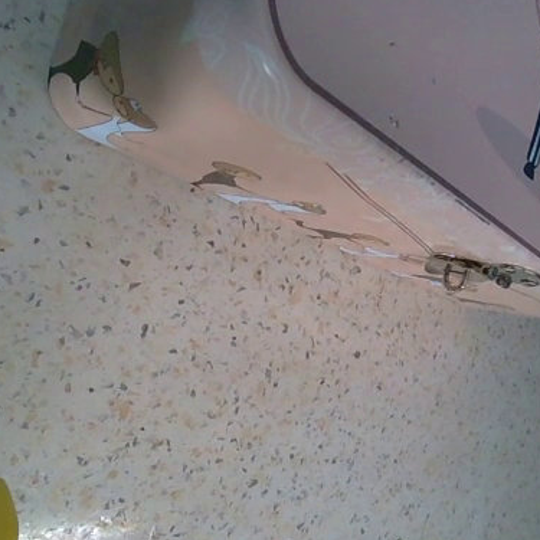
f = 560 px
1. In 3D, how far are the fingertips from the small metal clasp near (481, 268)? Reply in plain English.
The distance separating the small metal clasp near (481, 268) from the fingertips is 4.3 inches.
